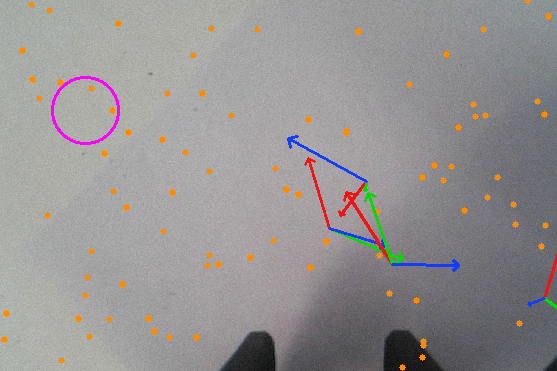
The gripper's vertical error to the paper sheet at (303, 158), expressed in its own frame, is 1.6 inches up.
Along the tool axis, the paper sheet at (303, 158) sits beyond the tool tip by 1.3 inches.
